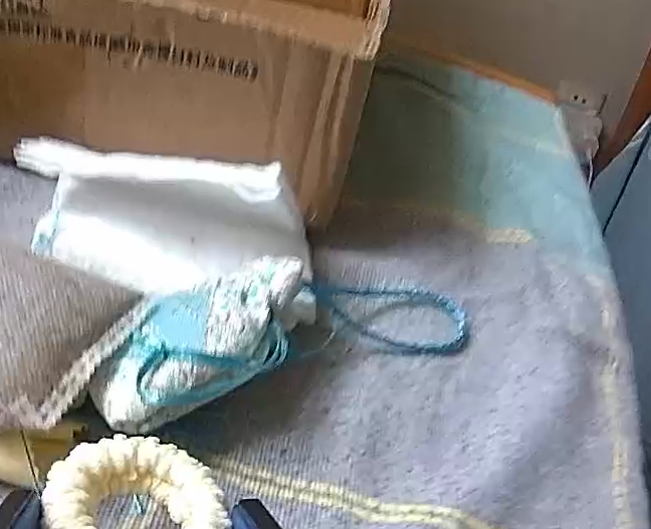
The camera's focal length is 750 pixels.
depth of the white cloth at pixel (174, 214): 25.9 cm
pixel of the cardboard box: (83, 53)
the grey checked blanket at pixel (465, 374) depth estimate: 25.2 cm
the teal drawstring bag at pixel (204, 334) distance from lens: 20.0 cm
